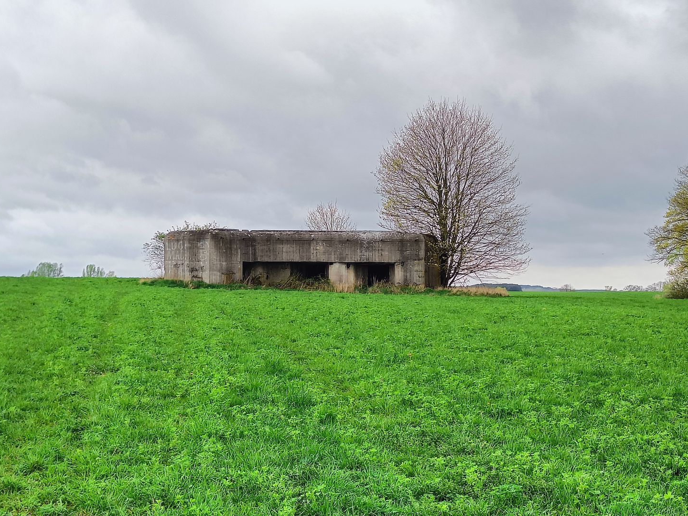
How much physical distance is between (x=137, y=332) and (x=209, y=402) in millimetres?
6593

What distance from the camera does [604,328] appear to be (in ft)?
51.8

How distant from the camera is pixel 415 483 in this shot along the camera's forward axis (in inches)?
225

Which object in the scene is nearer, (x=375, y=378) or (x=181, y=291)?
(x=375, y=378)

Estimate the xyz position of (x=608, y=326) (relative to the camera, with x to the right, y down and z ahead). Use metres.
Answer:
(8.11, 2.11, 16.23)

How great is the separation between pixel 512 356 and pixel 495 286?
2213 centimetres

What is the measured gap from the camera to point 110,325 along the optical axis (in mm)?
15117

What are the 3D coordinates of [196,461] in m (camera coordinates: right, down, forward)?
(-1.83, 2.52, 6.15)

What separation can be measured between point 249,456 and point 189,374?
4058 mm

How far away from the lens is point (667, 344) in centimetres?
1372

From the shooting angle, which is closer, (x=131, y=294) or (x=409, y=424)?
(x=409, y=424)

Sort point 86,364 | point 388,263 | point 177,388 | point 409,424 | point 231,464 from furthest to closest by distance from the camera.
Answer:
point 388,263 > point 86,364 > point 177,388 > point 409,424 > point 231,464

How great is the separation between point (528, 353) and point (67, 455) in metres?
9.91

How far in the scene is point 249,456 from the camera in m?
6.27

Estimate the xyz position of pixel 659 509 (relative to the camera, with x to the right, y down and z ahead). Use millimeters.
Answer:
(3278, 2624, 5542)

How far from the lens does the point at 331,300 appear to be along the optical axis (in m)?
21.4

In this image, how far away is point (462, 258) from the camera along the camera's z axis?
3428 centimetres

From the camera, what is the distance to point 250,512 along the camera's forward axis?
199 inches

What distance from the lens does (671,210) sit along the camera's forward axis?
37394mm

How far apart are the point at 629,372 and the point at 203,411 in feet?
28.2

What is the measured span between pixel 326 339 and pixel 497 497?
8037 millimetres

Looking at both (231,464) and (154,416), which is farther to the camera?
(154,416)

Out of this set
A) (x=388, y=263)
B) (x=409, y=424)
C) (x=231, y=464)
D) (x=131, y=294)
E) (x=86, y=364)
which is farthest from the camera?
(x=388, y=263)
